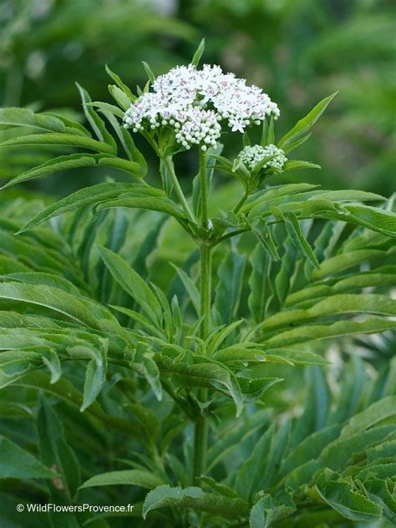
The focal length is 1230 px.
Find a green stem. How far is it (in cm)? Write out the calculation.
Pixel: (205, 324)
Edges: (195, 482), (200, 151)
Size in the image = √((200 − 195)² + (482 − 151)²) = 331 px
Actual size ≈ 24.8 cm
Depth = focal length × actual size / size in the image = 1230 × 24.8 / 331 = 92.2 cm
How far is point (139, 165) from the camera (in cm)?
83.5
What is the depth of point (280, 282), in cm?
95.5
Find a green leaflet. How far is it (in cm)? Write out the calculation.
Pixel: (85, 200)
Edges: (20, 231), (159, 190)
Size in the image = √((159 − 20)² + (231 − 190)²) = 145 px
Actual size ≈ 9.4 cm
Depth = focal length × actual size / size in the image = 1230 × 9.4 / 145 = 79.7 cm
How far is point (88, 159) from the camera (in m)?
0.811
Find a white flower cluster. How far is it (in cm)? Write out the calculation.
Pixel: (199, 104)
Edges: (129, 108), (274, 103)
Size in the image = √((274 − 129)² + (108 − 103)²) = 145 px
Actual size ≈ 9.7 cm
Depth = focal length × actual size / size in the image = 1230 × 9.7 / 145 = 82.3 cm
